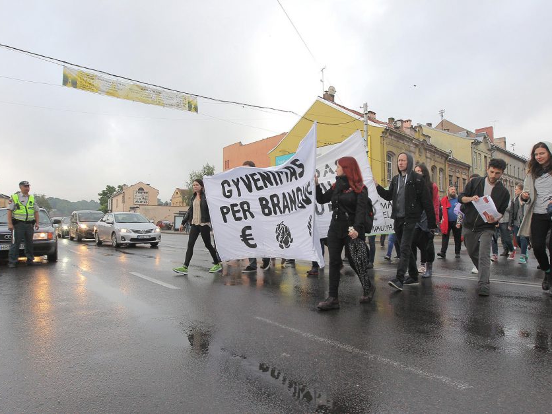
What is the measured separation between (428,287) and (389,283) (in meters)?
0.83

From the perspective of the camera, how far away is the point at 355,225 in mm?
4849

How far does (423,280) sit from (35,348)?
593cm

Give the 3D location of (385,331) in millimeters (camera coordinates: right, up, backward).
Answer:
(1116, -1260, -4050)

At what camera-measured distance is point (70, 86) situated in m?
13.6

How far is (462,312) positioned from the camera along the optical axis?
188 inches

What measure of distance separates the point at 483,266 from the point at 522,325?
164 cm

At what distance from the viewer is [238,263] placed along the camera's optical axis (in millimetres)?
10324

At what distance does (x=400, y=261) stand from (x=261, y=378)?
12.6 ft

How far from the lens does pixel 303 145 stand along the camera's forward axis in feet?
20.8

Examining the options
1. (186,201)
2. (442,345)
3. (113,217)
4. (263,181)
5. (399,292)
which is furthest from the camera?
(186,201)

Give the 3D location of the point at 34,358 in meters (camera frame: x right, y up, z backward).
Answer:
(-2.05, -1.29, -3.35)

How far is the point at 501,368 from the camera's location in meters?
3.08

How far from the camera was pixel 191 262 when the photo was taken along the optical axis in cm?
1010

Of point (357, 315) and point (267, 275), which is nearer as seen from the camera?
point (357, 315)

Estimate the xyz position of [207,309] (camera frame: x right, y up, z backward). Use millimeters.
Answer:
(-871, -1292, -5004)

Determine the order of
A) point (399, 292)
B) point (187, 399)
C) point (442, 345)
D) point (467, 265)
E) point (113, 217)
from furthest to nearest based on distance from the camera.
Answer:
point (113, 217) → point (467, 265) → point (399, 292) → point (442, 345) → point (187, 399)

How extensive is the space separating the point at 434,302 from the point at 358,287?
4.56 ft

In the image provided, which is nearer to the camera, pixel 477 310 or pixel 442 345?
pixel 442 345

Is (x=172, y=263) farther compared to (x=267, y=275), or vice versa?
(x=172, y=263)

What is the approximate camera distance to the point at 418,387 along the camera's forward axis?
276cm

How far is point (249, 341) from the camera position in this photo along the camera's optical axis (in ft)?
12.3

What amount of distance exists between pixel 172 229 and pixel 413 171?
52.3 metres
